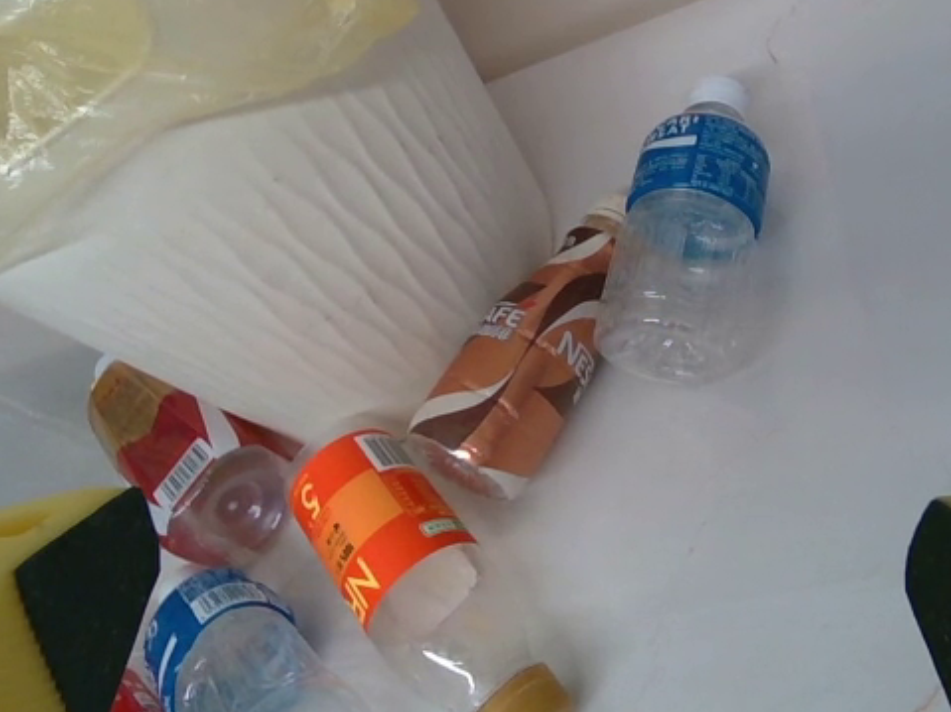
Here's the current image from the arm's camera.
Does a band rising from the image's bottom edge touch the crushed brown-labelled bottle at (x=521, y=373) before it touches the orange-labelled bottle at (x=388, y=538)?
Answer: no
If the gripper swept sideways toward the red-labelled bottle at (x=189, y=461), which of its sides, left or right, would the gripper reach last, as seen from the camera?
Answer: left
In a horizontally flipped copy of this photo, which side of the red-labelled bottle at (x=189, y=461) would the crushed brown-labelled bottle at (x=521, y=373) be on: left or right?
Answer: left
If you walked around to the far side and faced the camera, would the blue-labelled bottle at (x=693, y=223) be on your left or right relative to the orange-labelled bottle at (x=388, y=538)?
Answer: left
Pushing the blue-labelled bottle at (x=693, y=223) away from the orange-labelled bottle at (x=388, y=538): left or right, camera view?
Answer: right
